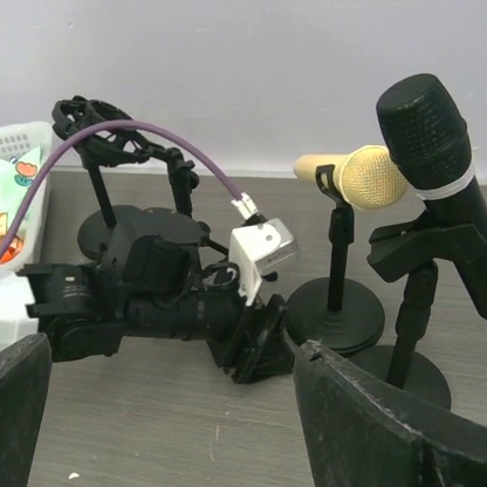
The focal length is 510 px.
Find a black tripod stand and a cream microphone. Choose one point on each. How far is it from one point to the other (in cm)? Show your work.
Black tripod stand: pixel (407, 245), depth ≈ 35.9 cm
Cream microphone: pixel (359, 178), depth ≈ 37.4 cm
Difference across the image ≈ 5.8 cm
Depth difference = 37.4 - 35.9 = 1.5 cm
Straight-line distance = √(difference across the image² + depth difference²) = √(5.8² + 1.5²) = 6.0 cm
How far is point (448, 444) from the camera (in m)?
0.071
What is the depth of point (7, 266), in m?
0.589
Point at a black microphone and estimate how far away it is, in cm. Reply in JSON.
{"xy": [422, 123], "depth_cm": 28.6}
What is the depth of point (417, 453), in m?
0.072
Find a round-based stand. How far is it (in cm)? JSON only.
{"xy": [345, 328], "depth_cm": 56.2}
